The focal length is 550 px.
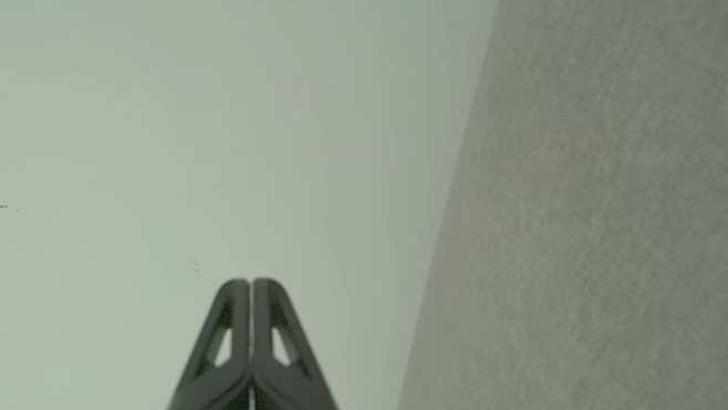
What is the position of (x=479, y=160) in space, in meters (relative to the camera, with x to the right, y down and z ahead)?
(0.072, -0.028, 0.379)

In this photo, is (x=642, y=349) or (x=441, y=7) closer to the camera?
(x=642, y=349)

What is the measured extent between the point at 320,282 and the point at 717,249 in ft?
1.915

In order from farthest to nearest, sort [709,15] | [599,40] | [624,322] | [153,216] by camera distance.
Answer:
[153,216] > [599,40] > [624,322] > [709,15]

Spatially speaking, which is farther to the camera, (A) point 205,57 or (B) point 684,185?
(A) point 205,57

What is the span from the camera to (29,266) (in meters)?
0.659

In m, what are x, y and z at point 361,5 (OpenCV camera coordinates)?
(-0.006, -0.199, 0.576)

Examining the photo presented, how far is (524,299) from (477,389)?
8.7cm

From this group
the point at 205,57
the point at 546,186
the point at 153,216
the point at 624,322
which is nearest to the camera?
the point at 624,322

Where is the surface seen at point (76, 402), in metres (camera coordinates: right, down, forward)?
(-0.471, 0.325, 0.798)

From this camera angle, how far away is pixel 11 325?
702 mm

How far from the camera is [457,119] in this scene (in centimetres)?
65.4

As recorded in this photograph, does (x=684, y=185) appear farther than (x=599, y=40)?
No

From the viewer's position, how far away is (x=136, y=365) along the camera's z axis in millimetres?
773

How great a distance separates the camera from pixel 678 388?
7.95 inches

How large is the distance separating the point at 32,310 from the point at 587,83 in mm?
740

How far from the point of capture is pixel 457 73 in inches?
24.77

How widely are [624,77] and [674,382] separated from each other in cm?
11.6

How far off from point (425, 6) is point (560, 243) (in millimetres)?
381

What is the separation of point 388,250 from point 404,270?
41mm

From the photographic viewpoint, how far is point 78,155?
0.597m

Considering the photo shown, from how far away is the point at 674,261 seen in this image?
0.686 ft

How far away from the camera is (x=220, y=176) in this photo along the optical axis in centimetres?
64.1
